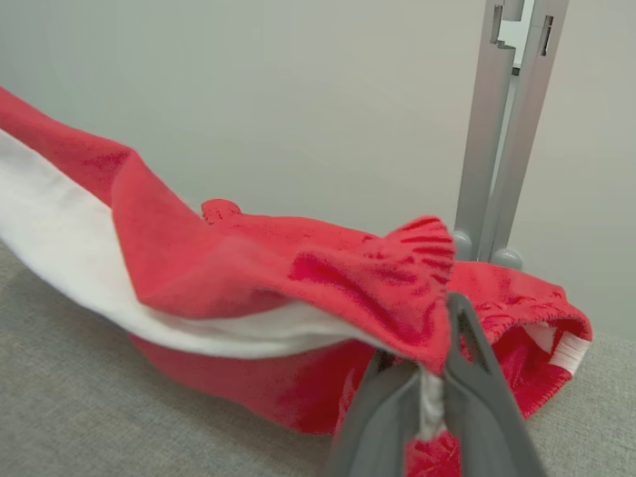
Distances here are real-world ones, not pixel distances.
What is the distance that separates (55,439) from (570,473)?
0.214 meters

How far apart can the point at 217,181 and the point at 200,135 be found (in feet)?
0.235

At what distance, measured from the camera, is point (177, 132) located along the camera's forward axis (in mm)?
760

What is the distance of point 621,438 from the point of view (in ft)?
0.599

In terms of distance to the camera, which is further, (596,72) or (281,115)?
(281,115)

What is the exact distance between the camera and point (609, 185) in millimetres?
428

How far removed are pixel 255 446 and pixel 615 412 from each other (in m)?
0.175

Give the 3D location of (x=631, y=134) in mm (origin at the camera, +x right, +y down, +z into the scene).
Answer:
(307, -107, 397)

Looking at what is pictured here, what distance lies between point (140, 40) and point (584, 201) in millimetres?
641

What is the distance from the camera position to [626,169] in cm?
41.1

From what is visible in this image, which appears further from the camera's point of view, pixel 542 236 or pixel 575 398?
pixel 542 236

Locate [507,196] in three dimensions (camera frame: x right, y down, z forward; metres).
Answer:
(0.222, -0.051, 0.501)

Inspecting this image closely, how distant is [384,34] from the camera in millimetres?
509

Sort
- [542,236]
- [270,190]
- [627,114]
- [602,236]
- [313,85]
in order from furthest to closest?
[270,190], [313,85], [542,236], [602,236], [627,114]

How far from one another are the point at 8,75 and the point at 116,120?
0.259 m

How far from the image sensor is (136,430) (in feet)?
0.654

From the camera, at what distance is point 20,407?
0.698ft

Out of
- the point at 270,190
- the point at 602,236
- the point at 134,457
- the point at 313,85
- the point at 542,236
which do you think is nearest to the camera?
the point at 134,457

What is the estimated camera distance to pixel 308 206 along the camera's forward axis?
2.247ft

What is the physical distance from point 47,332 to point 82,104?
2.302ft

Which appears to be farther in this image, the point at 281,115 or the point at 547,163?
the point at 281,115

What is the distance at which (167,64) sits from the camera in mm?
704

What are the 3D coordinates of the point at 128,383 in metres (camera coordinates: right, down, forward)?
(-0.084, 0.067, 0.220)
